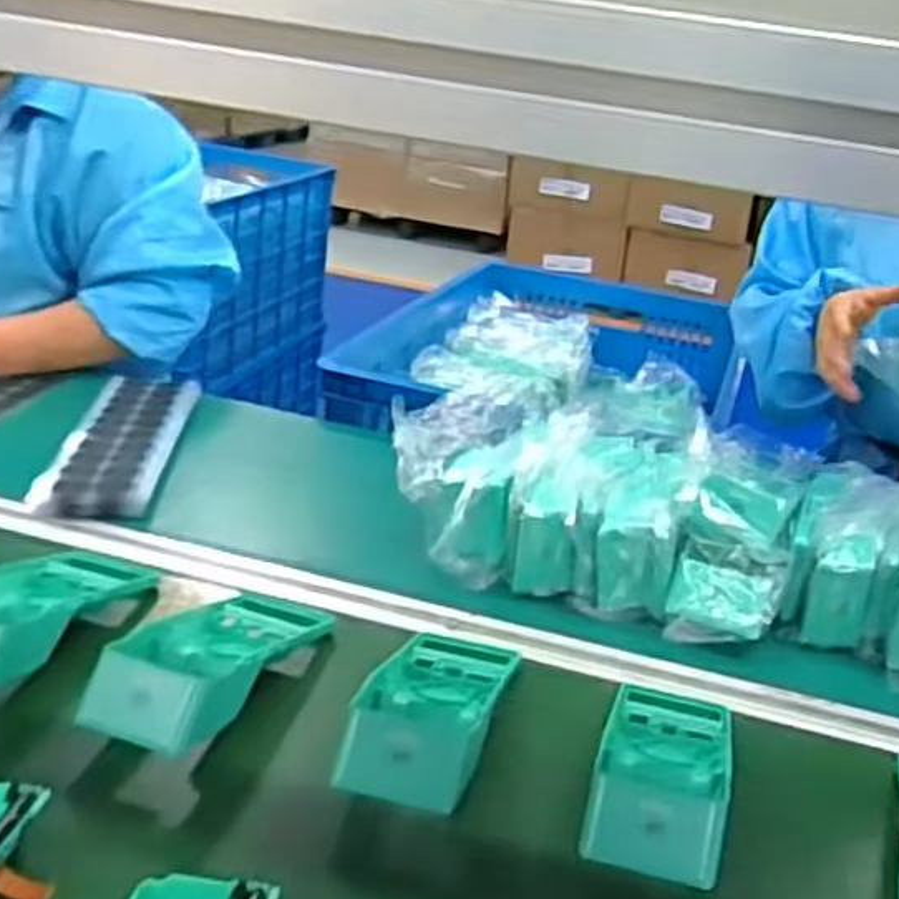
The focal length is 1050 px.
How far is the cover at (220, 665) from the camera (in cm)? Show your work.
Opposite edges: (75, 722), (332, 619)
True size: about 19.1 cm
Size in pixels = sqrt((332 - 75)^2 + (722 - 619)^2) = 277 px
Depth = focal length * true size / size in pixels = 1050 * 19.1 / 277 = 72.4 cm
